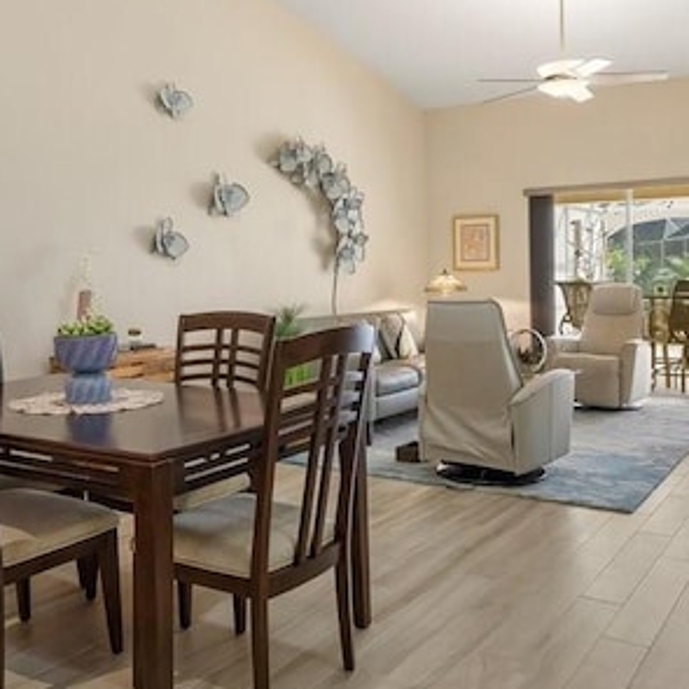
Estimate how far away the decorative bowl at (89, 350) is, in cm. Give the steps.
Edge pixels: (54, 356), (117, 351)
Actual size ≈ 19.6 cm
Size in pixels = √((117 - 54)² + (356 - 351)²) = 63 px
Focal length ≈ 900 px
Distance from the camera = focal length × actual size / size in pixels = 900 × 19.6 / 63 = 280.0 cm
